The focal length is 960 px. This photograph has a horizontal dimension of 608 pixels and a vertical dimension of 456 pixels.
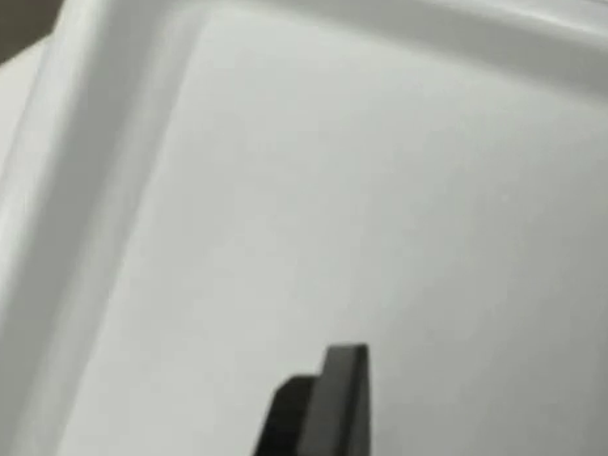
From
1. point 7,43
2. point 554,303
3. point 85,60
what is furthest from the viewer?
point 7,43

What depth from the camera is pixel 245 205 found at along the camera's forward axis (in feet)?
0.909

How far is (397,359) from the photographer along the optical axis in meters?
0.260

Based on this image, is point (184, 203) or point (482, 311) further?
point (184, 203)

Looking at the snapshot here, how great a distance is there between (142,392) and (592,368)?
0.124 meters

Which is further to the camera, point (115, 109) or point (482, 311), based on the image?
point (115, 109)

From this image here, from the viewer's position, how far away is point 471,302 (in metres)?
0.258

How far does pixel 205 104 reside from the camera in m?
0.285

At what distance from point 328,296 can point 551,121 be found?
0.079 metres

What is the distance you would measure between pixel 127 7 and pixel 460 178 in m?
0.105

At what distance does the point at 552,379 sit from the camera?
25.0 cm

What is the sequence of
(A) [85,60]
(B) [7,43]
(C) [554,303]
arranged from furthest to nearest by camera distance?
1. (B) [7,43]
2. (A) [85,60]
3. (C) [554,303]

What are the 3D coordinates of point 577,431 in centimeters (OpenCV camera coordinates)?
(7.2, 5.4, 24.6)

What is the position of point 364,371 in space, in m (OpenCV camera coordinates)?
(0.010, 0.023, 0.151)

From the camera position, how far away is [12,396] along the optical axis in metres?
0.270

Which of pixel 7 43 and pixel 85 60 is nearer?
pixel 85 60

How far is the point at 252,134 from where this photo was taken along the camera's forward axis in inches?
11.05

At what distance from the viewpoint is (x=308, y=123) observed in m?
0.278

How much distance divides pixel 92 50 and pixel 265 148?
0.053 meters

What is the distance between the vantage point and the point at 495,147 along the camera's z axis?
26.4 centimetres

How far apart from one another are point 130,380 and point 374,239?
78 mm

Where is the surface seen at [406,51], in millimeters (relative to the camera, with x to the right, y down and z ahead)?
(30, -50, 275)

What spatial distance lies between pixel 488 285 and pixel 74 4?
0.448 feet
